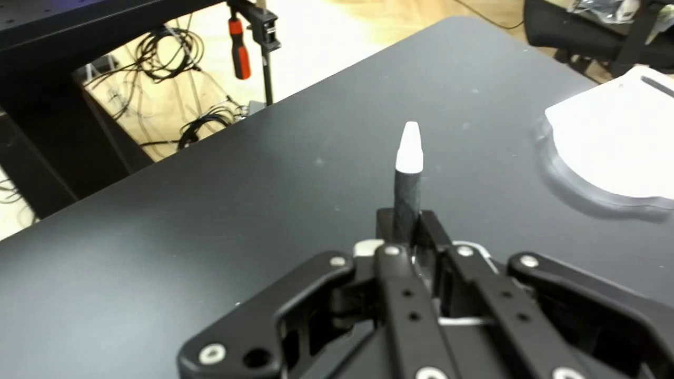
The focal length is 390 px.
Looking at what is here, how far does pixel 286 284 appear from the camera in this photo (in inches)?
4.27

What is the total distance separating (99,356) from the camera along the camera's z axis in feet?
1.090

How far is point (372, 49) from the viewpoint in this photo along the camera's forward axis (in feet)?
6.500

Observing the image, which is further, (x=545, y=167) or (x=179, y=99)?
(x=179, y=99)

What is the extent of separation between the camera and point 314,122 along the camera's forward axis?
51.2 centimetres

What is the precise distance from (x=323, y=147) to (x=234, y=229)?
0.153 meters

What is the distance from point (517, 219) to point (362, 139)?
0.683 feet

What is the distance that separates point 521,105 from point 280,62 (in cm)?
151.1

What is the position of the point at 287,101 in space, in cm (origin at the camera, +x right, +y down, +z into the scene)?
(-7.1, -12.5, 53.4)

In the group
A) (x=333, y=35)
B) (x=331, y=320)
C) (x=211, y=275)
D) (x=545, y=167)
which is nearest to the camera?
(x=331, y=320)

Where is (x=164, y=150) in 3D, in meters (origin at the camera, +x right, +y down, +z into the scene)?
(-0.660, -0.156, 1.464)

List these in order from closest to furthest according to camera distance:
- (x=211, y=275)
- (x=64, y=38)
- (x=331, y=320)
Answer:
(x=331, y=320), (x=211, y=275), (x=64, y=38)

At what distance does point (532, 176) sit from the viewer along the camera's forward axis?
1.576 ft

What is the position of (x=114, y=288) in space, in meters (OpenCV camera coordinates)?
(-0.213, 0.092, 0.367)

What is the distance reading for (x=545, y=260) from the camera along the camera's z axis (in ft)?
0.396

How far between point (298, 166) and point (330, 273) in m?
0.362

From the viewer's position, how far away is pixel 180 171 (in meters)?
0.453

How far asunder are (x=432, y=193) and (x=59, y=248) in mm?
399

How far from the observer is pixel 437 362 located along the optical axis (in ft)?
0.239

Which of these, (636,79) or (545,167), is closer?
(545,167)

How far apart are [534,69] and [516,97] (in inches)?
3.21

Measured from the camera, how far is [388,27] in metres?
2.106

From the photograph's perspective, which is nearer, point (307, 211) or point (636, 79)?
point (307, 211)
